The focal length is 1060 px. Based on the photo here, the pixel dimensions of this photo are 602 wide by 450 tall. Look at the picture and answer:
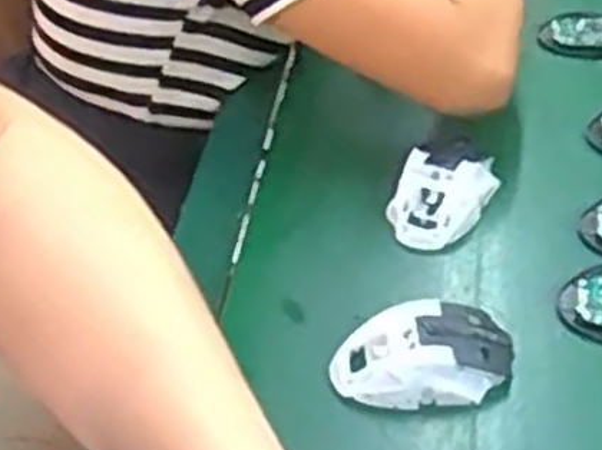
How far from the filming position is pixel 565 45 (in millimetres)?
962

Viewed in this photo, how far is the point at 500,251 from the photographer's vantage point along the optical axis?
0.776m

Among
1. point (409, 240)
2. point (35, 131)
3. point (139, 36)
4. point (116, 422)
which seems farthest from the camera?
point (139, 36)

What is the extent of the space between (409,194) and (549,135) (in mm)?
165

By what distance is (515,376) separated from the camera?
0.691 metres

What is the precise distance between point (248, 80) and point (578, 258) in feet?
1.145

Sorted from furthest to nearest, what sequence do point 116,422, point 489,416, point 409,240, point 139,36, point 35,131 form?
point 139,36
point 409,240
point 489,416
point 35,131
point 116,422

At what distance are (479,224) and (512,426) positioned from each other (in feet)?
0.609

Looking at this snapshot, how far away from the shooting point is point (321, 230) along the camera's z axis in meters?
0.806

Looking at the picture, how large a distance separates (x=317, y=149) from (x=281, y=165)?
0.345ft

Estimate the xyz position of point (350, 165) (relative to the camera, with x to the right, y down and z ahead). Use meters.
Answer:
(0.045, -0.054, 0.966)

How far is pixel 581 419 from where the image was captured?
0.664 meters

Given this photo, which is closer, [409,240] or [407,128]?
[409,240]

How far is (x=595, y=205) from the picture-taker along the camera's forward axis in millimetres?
790

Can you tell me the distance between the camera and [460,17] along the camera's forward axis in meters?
0.813

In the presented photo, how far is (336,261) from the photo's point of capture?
0.781 m

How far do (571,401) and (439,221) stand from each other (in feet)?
0.580

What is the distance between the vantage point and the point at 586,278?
0.737m

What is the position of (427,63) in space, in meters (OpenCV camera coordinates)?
(0.099, -0.126, 0.820)

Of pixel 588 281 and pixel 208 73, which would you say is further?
pixel 208 73

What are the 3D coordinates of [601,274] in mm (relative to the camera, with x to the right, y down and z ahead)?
(212, 35, 740)

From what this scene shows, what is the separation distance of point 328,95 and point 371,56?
15.1cm

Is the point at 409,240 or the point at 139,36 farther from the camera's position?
the point at 139,36
